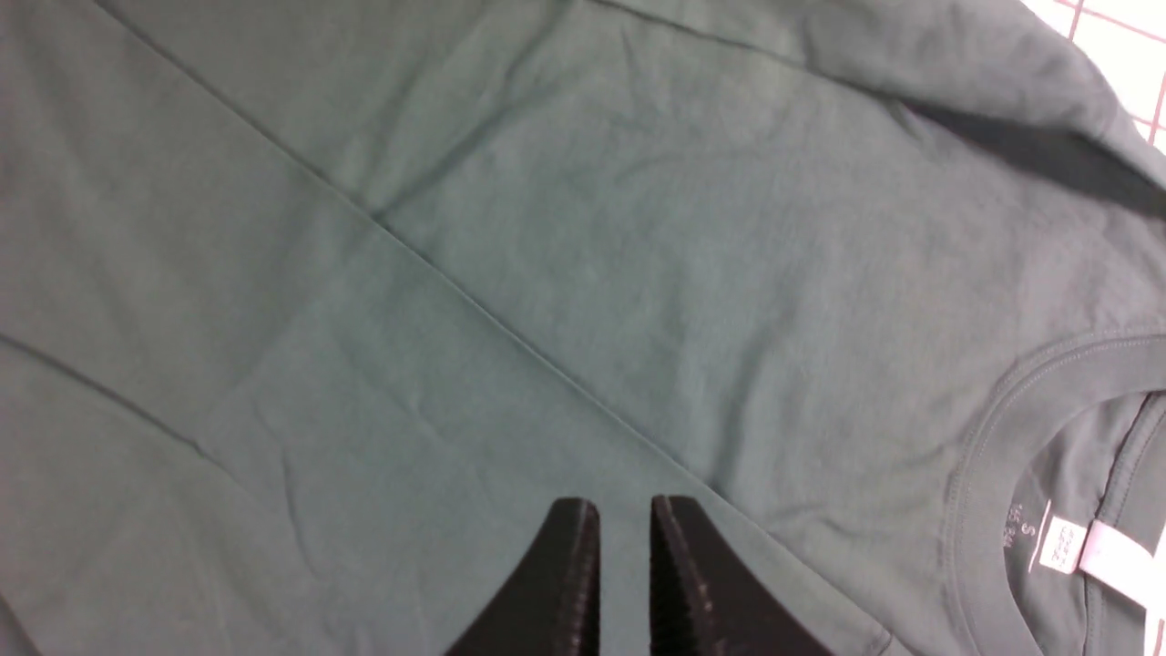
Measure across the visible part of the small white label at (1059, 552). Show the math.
Actual size ≈ 2.1 cm
Edge pixels: (1054, 570), (1070, 522)
Size in pixels = √((1070 - 1054)² + (570 - 522)²) = 51 px
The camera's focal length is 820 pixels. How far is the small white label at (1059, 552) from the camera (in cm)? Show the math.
Distance from the camera = focal length × actual size / size in pixels = 820 × 2.1 / 51 = 33.8 cm
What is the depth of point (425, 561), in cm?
29.7
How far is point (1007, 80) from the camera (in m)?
0.37
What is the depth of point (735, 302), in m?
0.33
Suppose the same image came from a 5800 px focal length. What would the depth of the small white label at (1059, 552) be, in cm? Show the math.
Distance from the camera = focal length × actual size / size in pixels = 5800 × 2.1 / 51 = 238.8 cm
